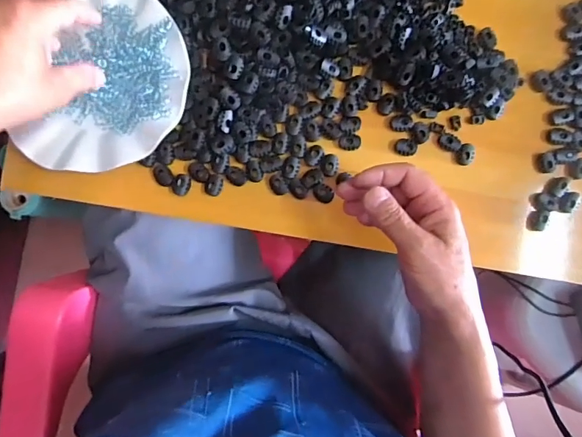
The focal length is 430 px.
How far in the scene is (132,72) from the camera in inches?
16.64

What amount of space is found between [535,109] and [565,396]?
47.4 cm

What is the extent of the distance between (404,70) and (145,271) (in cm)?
34.0

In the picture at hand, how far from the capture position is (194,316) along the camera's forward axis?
492 millimetres

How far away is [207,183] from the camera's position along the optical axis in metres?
0.43

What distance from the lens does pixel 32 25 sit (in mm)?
303

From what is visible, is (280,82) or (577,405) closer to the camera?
(280,82)

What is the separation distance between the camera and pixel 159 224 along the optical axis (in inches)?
19.19

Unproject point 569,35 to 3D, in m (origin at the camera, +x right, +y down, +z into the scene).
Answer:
(0.284, -0.186, 0.433)

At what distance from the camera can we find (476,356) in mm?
342

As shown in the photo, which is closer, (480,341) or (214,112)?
(480,341)

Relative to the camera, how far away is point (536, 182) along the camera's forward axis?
43.5 centimetres

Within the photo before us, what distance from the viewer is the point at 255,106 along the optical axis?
0.42m

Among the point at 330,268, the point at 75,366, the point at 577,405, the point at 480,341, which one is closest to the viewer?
the point at 480,341

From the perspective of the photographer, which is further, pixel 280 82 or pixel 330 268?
pixel 330 268

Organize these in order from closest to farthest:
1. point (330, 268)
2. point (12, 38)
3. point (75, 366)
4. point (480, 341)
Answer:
point (12, 38) < point (480, 341) < point (75, 366) < point (330, 268)

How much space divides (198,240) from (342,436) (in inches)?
10.60

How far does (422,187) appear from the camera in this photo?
344mm

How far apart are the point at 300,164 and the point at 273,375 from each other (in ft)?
0.66

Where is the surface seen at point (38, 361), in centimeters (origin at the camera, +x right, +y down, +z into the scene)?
(-24.8, 14.1, 43.5)

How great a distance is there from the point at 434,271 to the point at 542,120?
234 millimetres

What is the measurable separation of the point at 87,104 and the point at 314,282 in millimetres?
333

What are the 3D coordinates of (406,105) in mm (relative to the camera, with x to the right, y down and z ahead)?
(115, -112, 428)
